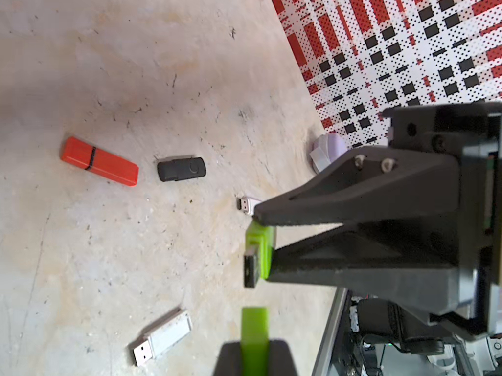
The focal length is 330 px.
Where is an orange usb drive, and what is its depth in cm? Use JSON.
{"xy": [92, 158], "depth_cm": 23.9}
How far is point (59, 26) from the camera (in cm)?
25.4
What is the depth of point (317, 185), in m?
0.163
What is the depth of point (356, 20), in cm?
65.7
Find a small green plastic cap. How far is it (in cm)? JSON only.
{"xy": [255, 331], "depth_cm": 9.8}
